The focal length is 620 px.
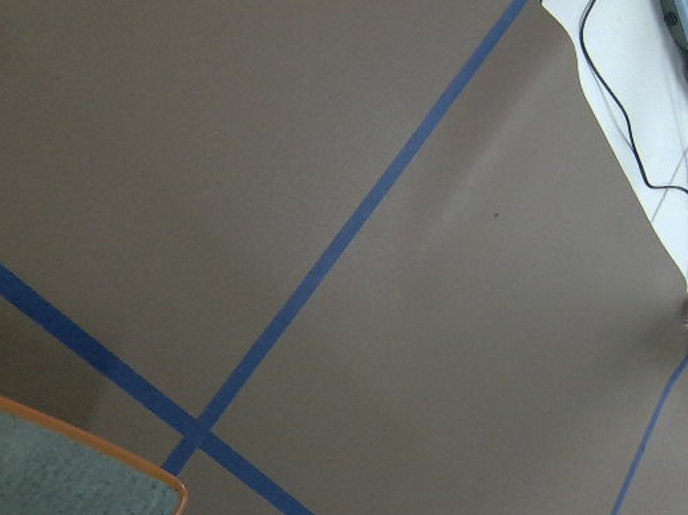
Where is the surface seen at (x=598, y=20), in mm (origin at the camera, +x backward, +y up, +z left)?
(-726, 274, -294)

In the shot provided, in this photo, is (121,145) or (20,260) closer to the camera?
(20,260)

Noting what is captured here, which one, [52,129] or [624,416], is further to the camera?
[624,416]

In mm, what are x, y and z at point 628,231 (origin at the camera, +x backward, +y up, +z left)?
(-567, 23, -258)

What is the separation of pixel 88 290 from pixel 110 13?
0.13 meters

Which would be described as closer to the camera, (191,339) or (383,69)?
(191,339)

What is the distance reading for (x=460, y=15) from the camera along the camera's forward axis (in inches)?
16.85

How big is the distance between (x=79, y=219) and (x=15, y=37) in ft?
0.27

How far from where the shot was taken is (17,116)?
26.3 centimetres

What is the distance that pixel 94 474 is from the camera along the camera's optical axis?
22.7 centimetres

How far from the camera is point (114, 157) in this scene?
0.29 meters

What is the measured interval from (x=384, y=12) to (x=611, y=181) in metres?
0.28

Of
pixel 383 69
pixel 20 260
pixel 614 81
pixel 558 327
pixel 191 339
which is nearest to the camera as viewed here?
pixel 20 260

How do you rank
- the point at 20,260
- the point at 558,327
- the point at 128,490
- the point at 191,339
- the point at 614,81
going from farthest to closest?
the point at 614,81 → the point at 558,327 → the point at 191,339 → the point at 20,260 → the point at 128,490

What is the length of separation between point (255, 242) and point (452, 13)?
21.7 cm

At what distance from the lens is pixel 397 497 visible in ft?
1.31

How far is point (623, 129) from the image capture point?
2.505 ft

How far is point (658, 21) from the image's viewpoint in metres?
0.81

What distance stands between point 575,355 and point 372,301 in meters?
0.23

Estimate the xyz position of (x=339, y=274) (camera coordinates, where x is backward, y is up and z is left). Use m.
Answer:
(-0.369, -0.010, 0.003)

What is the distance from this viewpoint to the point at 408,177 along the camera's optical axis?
1.317 feet

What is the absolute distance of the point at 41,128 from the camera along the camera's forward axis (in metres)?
0.27

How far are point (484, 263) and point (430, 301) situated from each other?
59 millimetres
